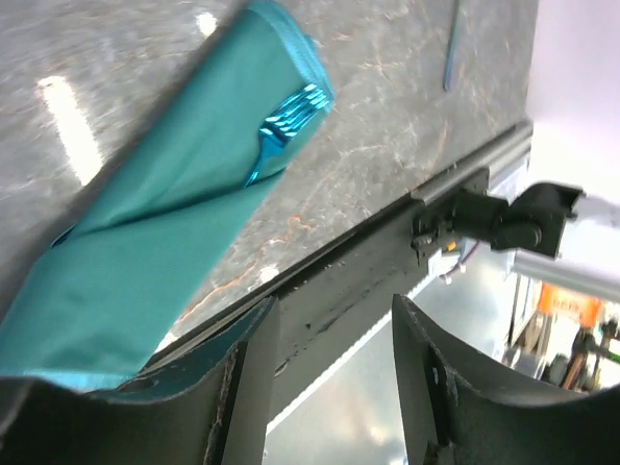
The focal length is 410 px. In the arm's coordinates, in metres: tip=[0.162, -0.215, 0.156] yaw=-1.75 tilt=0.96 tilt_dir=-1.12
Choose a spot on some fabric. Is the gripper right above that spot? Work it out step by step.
Fabric: pixel (94, 310)
Spot straight below the gripper: (162, 229)
Offset right in the image ≈ -0.044 m
Offset up in the image ≈ -0.032 m
Image right, in the arm's axes = (cos(yaw), sin(yaw)) = (cos(-1.75), sin(-1.75)) = (-0.178, -0.984)
Image up, in the arm's axes = (-sin(yaw), cos(yaw)) = (0.984, -0.178)
Move = offset right × image right + offset up × image up = -0.044 × (-0.178, -0.984) + (-0.032) × (0.984, -0.178) = (-0.024, 0.049) m
Target = tip + move = (0.162, -0.215) + (-0.024, 0.049) = (0.138, -0.166) m
Distance to move = √((-0.024)² + 0.049²) = 0.055 m
Lined up (within 0.02 m)? 0.055 ≥ 0.02, so no
